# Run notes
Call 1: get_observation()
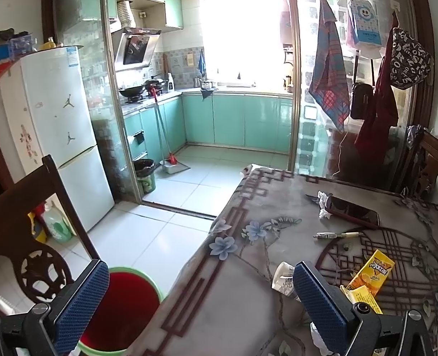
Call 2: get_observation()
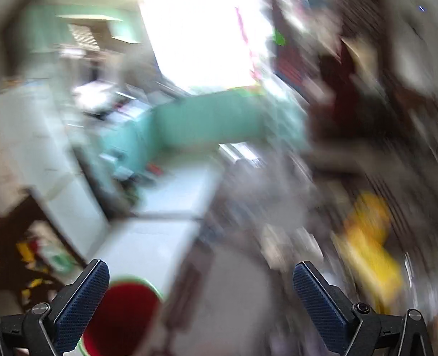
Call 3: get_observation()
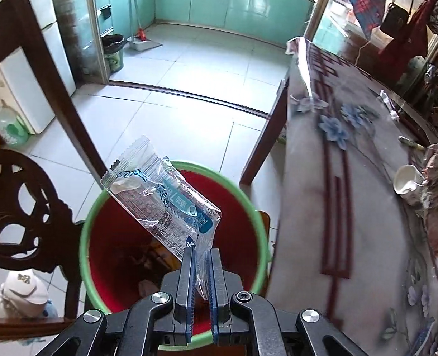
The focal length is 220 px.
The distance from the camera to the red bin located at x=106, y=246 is 283 millimetres.
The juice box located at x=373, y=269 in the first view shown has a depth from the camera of 318 millimetres.
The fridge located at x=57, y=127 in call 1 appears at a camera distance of 1162 millimetres.
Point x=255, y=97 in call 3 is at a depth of 1498 millimetres.
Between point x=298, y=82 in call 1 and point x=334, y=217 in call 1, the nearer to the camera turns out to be point x=334, y=217 in call 1.
